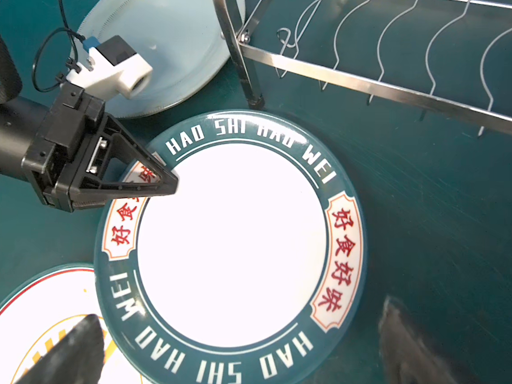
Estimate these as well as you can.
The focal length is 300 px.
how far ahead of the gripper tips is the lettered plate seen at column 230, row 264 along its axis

approx. 4.3 inches

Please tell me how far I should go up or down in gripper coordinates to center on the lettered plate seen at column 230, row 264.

3.4 inches down

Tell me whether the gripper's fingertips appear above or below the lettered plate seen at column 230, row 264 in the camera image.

below

